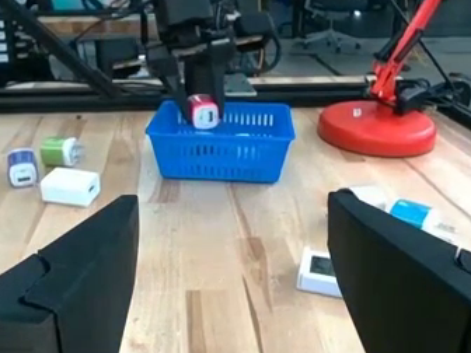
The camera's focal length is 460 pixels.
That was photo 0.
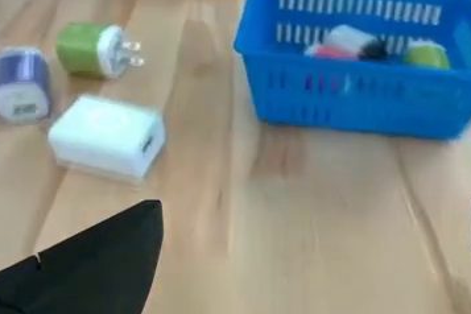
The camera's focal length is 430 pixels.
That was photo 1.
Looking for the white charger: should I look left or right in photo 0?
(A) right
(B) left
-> B
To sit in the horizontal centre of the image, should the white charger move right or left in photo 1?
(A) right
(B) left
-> A
